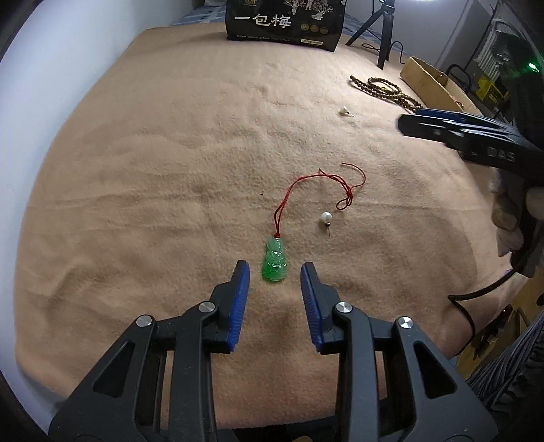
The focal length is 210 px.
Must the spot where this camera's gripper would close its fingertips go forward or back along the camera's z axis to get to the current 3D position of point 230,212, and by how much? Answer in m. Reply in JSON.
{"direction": "forward", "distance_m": 0.023}

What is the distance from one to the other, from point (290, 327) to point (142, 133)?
0.222 meters

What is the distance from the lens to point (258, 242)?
14.7 cm

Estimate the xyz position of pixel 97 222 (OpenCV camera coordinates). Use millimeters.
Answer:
(-151, 7, 133)

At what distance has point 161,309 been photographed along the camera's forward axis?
0.385 ft

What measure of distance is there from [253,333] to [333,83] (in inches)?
12.50

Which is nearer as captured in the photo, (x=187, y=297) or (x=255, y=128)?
(x=187, y=297)

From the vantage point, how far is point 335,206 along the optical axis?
0.543 feet

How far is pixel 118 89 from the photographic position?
8.25 inches

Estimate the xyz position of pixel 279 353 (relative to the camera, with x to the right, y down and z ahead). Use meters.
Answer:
(0.005, 0.090, 0.115)

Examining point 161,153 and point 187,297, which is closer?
point 187,297

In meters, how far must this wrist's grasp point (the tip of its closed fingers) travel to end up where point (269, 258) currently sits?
0.013

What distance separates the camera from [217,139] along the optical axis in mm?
181

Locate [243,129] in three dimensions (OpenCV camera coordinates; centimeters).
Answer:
(-2.8, -8.2, 18.9)

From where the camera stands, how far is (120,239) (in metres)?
0.132

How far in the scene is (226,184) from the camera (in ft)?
0.532

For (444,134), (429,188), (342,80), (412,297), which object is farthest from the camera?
(342,80)

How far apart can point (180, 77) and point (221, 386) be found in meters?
0.342

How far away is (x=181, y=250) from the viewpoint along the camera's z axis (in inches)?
5.41

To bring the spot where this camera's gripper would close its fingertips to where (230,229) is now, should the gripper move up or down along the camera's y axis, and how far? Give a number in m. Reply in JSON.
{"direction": "up", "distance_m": 0.024}

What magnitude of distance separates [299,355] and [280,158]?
15.7cm

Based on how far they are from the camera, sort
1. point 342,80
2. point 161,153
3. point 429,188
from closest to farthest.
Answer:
point 161,153 < point 429,188 < point 342,80

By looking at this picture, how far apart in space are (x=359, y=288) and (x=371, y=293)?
11 mm

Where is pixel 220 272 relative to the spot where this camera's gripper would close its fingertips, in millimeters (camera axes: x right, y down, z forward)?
(-35, 4, 4)

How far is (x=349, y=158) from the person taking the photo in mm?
190

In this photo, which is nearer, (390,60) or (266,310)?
(266,310)

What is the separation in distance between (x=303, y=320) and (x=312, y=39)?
0.472 meters
